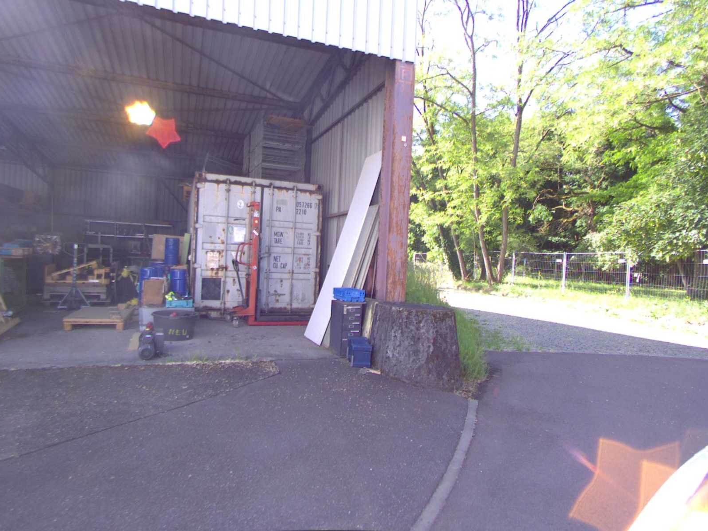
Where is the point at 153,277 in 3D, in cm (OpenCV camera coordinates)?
(-377, 21, 805)

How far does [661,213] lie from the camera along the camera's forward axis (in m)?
13.5

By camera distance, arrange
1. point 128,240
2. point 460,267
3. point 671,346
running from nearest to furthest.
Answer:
1. point 671,346
2. point 128,240
3. point 460,267

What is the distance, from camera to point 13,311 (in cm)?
613

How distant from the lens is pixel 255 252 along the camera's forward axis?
24.7ft

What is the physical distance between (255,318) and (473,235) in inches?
769

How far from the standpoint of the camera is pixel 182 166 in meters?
17.2

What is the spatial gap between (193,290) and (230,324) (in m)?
1.03

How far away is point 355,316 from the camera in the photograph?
18.8 ft

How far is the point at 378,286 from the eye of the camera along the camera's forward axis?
6302 mm

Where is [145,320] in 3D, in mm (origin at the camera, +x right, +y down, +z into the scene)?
(-3156, 797, 6509)

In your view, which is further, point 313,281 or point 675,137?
point 675,137

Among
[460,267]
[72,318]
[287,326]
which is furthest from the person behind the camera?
[460,267]

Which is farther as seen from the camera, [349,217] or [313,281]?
[313,281]

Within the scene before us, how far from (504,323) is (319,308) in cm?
591

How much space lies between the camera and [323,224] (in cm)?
943

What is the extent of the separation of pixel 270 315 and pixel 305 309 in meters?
1.05

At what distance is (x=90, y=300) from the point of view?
849 cm

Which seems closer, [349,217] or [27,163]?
[349,217]

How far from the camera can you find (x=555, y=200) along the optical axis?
48.7 metres

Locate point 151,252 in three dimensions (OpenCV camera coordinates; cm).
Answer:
(-444, -27, 942)

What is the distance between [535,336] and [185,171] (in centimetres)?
1458

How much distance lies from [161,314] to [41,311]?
2995mm
